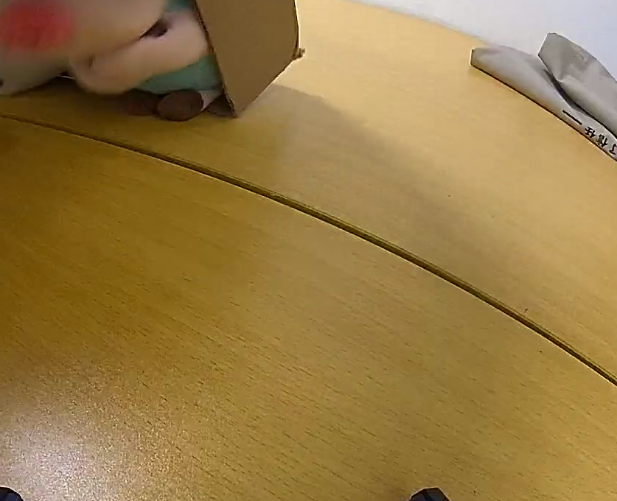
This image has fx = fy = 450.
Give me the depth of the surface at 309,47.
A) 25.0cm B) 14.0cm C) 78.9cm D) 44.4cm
D
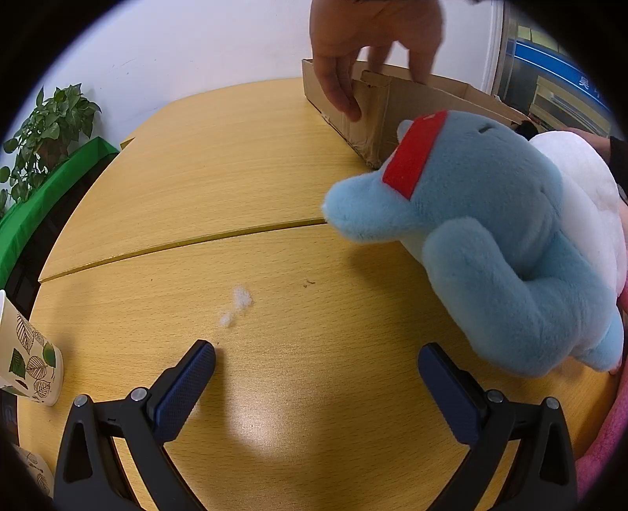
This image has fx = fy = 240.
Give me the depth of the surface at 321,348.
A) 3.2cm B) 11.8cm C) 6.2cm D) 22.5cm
B
